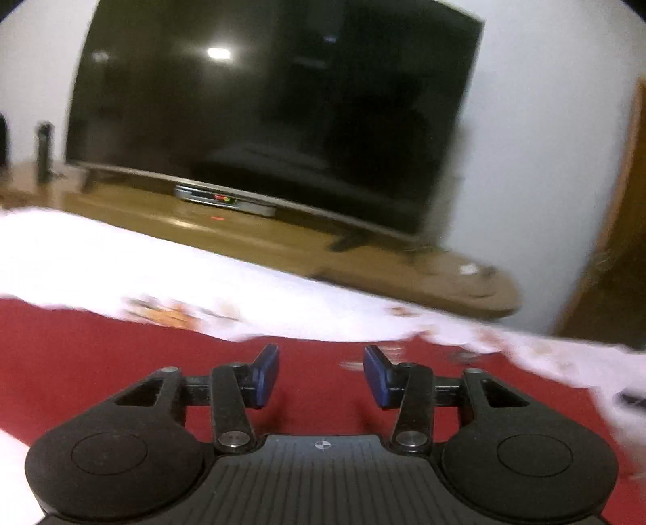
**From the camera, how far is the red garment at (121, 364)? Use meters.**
0.166 meters

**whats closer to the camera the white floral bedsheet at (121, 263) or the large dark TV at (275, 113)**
the white floral bedsheet

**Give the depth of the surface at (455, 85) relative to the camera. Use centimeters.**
61.0 centimeters

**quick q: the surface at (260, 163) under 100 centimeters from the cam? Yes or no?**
yes

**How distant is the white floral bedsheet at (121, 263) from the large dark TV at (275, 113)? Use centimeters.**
56.8 centimeters

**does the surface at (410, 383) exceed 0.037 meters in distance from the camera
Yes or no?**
yes

